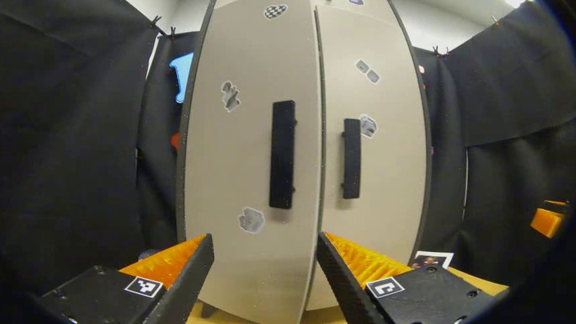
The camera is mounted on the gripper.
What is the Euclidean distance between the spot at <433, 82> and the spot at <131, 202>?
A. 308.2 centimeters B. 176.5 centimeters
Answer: B.
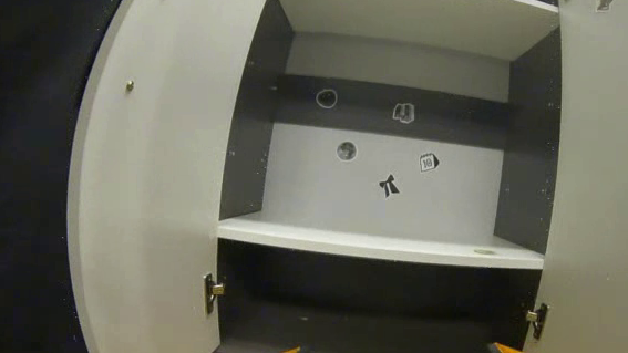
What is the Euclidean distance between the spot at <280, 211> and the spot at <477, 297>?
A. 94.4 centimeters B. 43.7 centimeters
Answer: B.
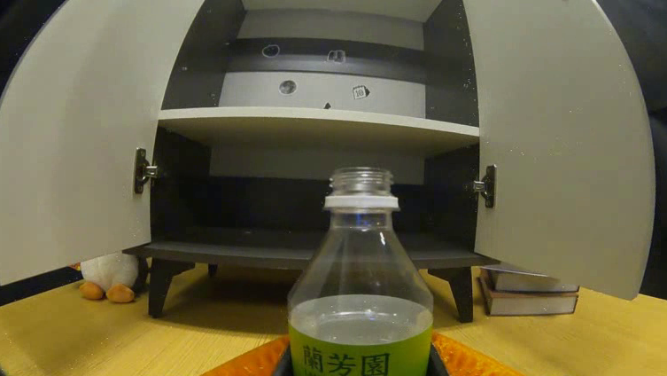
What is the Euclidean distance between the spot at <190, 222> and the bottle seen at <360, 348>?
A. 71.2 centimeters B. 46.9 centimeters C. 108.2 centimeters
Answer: B.
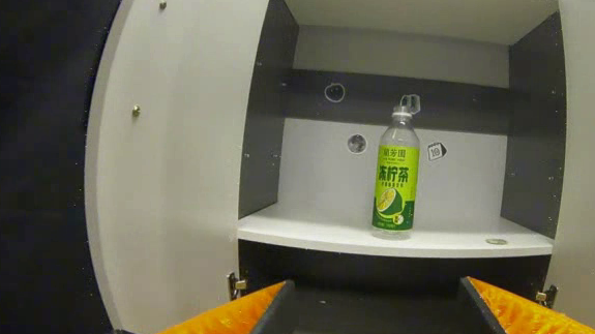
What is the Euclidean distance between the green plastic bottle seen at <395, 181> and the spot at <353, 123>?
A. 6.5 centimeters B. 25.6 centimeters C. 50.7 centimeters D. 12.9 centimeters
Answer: B.
